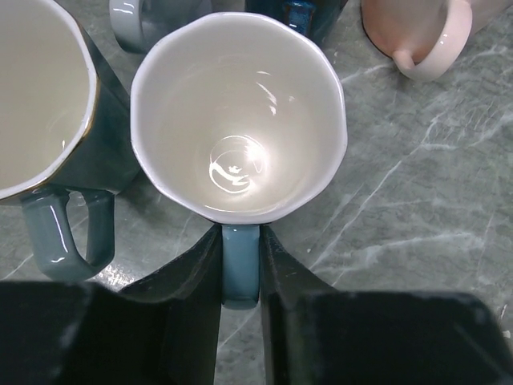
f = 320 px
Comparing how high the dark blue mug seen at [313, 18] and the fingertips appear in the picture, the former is higher.
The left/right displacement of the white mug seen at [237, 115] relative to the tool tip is 3mm left.
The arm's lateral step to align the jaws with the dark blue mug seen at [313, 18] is 37mm right.
